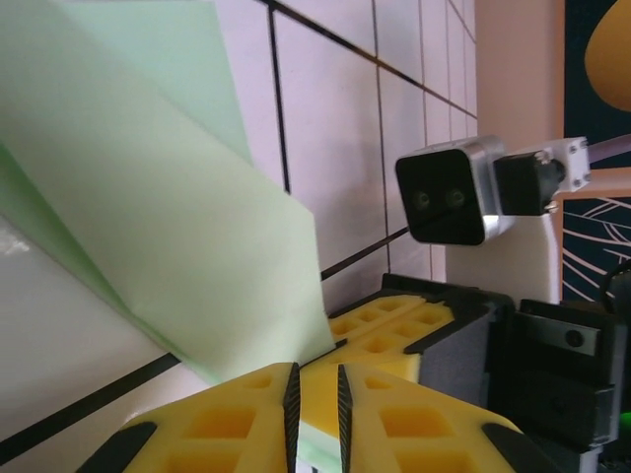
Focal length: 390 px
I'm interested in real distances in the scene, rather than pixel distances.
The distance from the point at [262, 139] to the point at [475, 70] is 20.2in.
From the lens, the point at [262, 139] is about 5.0in away.
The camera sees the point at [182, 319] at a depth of 3.8in.
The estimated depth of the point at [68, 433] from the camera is 3.0in.
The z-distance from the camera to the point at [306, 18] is 5.9in.
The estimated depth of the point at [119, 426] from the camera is 3.3in.
